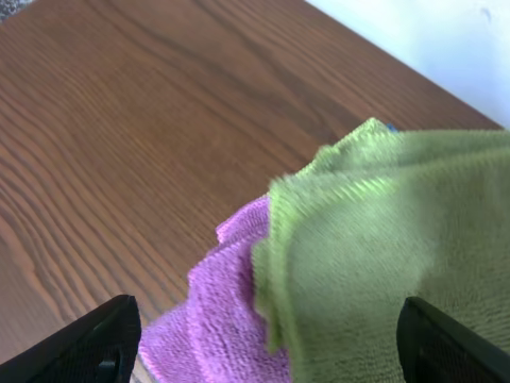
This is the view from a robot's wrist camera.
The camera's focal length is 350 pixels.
the purple cloth at (203, 344) left-right relation to gripper: Left
gripper advance needed to reach the purple cloth at (203, 344): 3.2 centimeters
the purple cloth at (203, 344) above/below tool axis (wrist cam): Down by 5.0 centimeters
